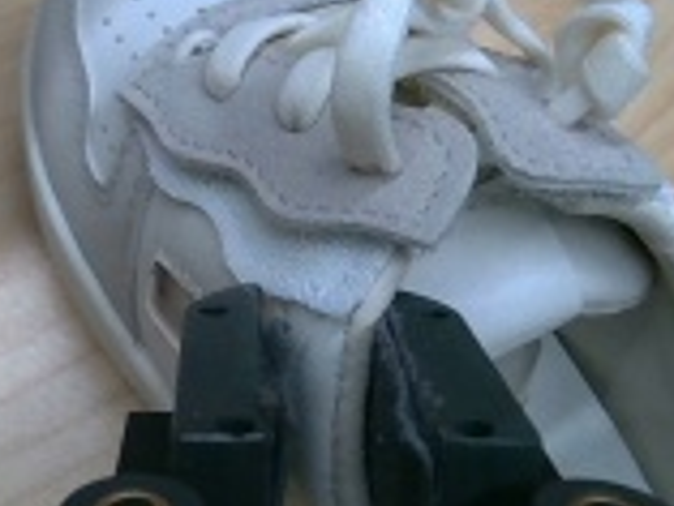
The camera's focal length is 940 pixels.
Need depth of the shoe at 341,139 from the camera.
around 10.0 centimeters
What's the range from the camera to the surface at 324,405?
around 9.5 centimeters
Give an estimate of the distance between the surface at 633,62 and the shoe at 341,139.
around 3.4 centimeters
